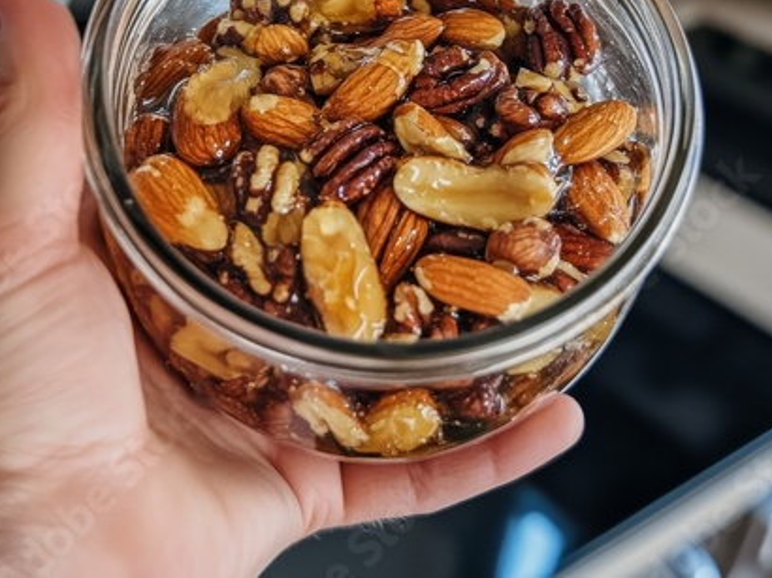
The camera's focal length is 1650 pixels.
<question>closer to camera: the jar rim at (394, 353) or the spot at pixel (70, 258)?</question>
<answer>the jar rim at (394, 353)</answer>
<question>depth from camera for the spot at pixel (405, 403)
(Unit: m)</question>
<answer>0.261 m</answer>
<question>Need depth of the spot at pixel (313, 174) from the camera. (Unit: m)</question>
<answer>0.266 m</answer>
<question>The spot at pixel (70, 258) and the spot at pixel (405, 403): distance? (Unit: m)</question>
<answer>0.074 m</answer>
<question>Tell me if the spot at pixel (217, 93) is nearer to the camera than 0.2 m. Write 1 for yes and 0 for no.</question>
<answer>0</answer>
<question>Kindly provide the distance between the spot at pixel (313, 174) and the jar rim at (394, 353). (Unit: m)</question>
<answer>0.036 m</answer>
